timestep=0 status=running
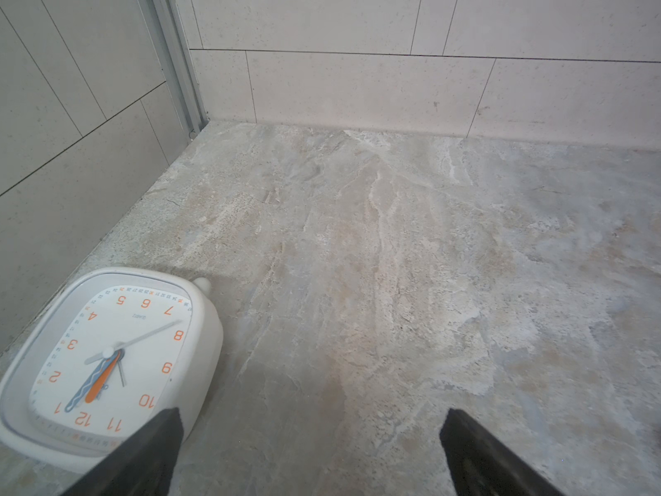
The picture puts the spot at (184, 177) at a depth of 315 millimeters.
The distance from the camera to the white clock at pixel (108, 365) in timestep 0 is 133 millimeters.
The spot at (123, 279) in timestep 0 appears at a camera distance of 154 millimeters.
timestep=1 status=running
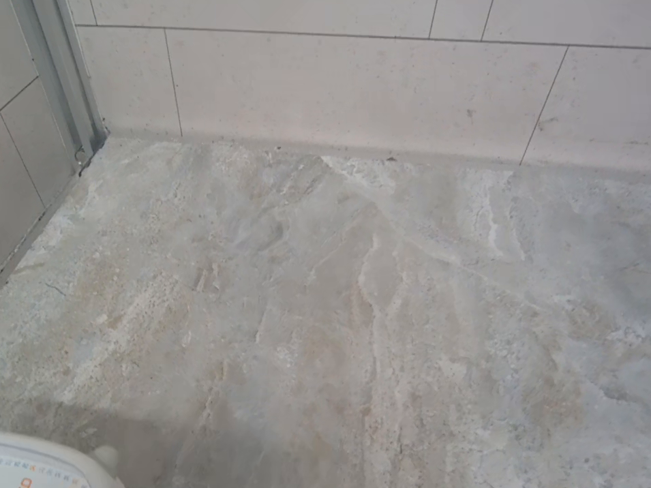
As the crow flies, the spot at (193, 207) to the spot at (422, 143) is 203 millimeters.
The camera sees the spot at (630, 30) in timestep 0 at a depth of 320 millimeters.
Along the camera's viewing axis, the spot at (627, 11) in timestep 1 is 369 millimeters out.
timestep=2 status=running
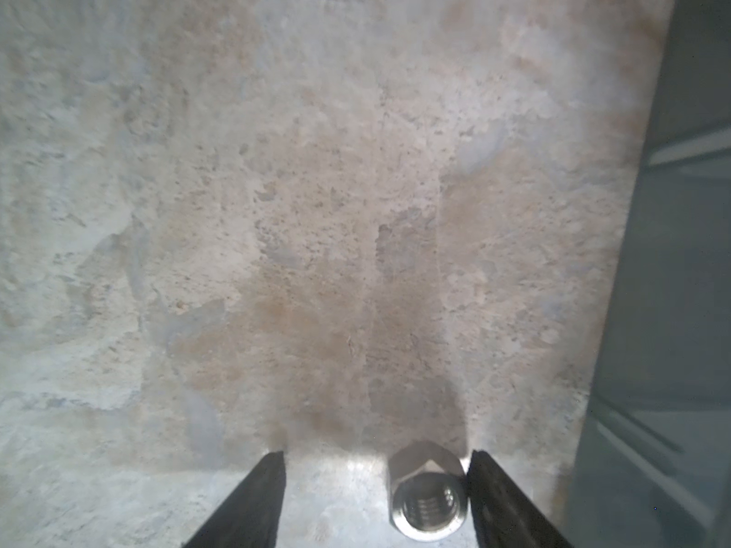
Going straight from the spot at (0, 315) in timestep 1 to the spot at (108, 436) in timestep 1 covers 111 millimeters.
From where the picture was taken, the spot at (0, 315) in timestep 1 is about 255 millimeters away.
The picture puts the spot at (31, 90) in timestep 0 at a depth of 224 millimeters.
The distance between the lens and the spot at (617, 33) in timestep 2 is 83 millimeters.
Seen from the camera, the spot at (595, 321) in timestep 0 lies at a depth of 203 millimeters.
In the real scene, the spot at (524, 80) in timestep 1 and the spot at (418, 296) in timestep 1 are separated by 195 millimeters, point to point.
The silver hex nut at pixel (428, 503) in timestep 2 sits 84 millimeters from the camera.
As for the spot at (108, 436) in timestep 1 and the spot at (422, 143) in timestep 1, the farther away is the spot at (422, 143) in timestep 1.
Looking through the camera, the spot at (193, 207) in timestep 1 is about 354 millimeters away.
